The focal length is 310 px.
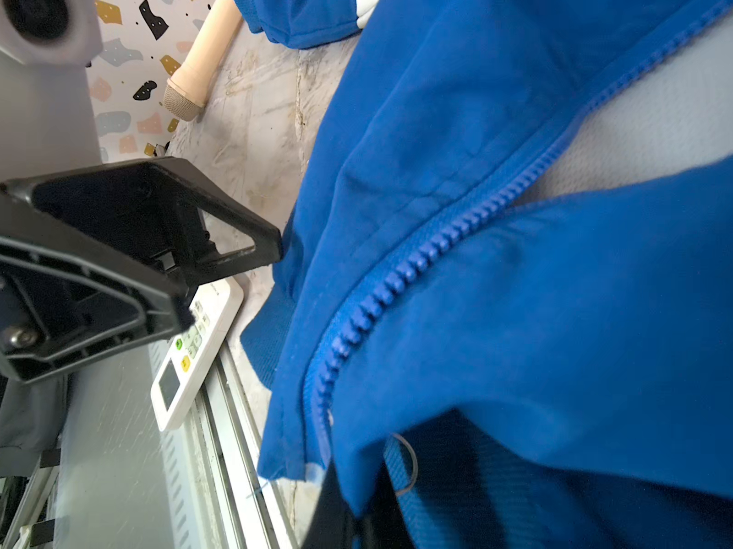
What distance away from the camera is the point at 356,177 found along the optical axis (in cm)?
9.6

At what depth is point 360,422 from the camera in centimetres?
7.7

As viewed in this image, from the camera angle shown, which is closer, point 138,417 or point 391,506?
point 391,506

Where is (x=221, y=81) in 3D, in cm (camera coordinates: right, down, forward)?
(-19.8, -24.6, 40.8)

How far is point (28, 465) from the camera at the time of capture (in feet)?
1.757

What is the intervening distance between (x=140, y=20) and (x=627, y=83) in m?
0.656

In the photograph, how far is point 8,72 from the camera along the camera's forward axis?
10.4cm

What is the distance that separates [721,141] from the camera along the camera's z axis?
8.3 centimetres

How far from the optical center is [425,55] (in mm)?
96

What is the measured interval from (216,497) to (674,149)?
0.984ft

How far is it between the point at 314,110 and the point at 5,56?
0.579 feet

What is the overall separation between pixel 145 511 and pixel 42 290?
11.04 inches

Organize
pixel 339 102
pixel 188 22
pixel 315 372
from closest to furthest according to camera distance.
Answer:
pixel 315 372 < pixel 339 102 < pixel 188 22

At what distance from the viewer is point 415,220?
8.7cm

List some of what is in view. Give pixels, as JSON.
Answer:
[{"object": "zip", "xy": [399, 278]}]

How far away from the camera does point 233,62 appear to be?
394 millimetres

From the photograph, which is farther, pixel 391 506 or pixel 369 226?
pixel 369 226

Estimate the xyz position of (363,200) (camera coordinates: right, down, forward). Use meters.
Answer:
(-0.001, -0.021, 0.093)
